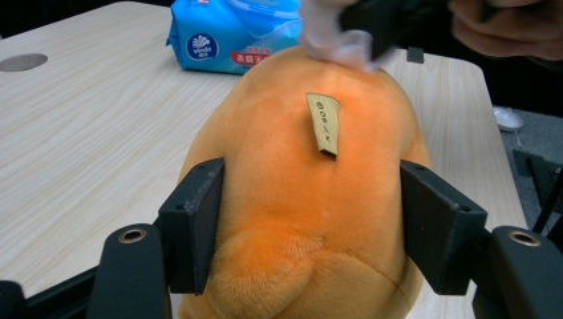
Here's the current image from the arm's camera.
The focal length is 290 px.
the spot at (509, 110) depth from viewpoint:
55 in
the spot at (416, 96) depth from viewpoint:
12 in
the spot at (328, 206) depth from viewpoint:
3 in
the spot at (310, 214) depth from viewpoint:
3 in
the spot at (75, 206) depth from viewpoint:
8 in
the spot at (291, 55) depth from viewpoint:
4 in
